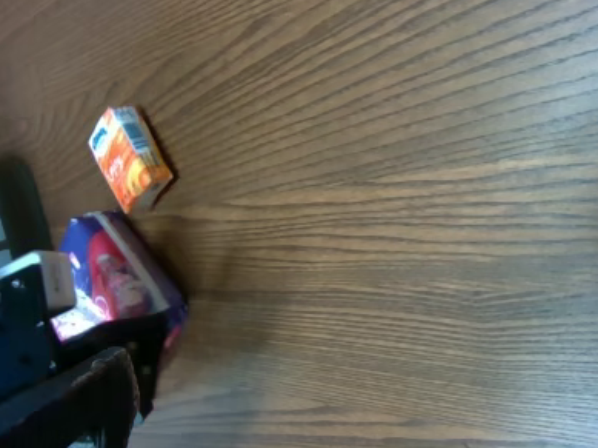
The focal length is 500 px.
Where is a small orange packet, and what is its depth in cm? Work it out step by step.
Pixel: (137, 173)
Edges: (105, 111), (152, 203)
Apparent size = sqrt((152 - 105)^2 + (203 - 111)^2) = 103 px
Physical size ≈ 8.3 cm
Distance = focal length * physical size / apparent size = 500 * 8.3 / 103 = 40.3 cm
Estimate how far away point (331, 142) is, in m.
0.323
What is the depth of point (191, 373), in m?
0.462
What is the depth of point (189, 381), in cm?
46.6
